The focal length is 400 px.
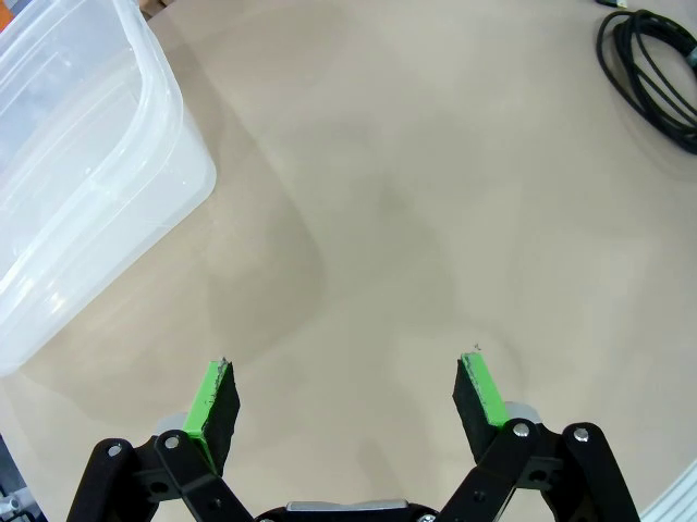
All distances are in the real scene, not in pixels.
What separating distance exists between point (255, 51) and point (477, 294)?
0.242m

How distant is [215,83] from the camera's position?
27.2 cm

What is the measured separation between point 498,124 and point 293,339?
19.9 centimetres

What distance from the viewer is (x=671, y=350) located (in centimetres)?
21.4

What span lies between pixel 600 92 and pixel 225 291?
0.314 m

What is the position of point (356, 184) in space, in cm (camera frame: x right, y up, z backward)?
(0.6, 5.3, -25.1)

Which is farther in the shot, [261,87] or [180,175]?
[261,87]

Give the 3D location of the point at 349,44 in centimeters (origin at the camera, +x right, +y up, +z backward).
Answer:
(0.1, 16.7, -26.3)

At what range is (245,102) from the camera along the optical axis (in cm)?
26.6

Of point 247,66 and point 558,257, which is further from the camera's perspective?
point 247,66

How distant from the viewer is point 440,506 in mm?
224

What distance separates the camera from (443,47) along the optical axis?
0.254m

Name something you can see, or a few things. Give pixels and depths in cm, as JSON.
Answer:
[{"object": "bin", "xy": [76, 173], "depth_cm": 27.3}]

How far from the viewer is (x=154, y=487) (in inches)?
3.46

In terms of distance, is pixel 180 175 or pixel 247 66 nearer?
pixel 180 175

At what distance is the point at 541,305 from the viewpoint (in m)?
0.230

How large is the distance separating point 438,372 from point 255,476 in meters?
0.143

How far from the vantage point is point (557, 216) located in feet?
0.768
